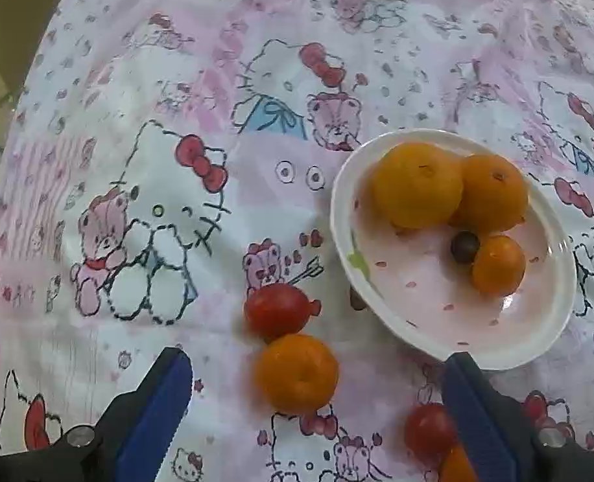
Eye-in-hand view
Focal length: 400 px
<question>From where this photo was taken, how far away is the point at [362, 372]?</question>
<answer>9.0 inches</answer>
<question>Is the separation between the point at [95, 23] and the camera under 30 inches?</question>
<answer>yes</answer>
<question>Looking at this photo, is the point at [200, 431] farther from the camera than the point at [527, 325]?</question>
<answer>no</answer>
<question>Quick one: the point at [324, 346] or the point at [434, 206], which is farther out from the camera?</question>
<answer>the point at [434, 206]</answer>
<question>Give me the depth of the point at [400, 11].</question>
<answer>15.6 inches</answer>
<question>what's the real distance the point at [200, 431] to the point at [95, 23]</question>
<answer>14.0 inches</answer>
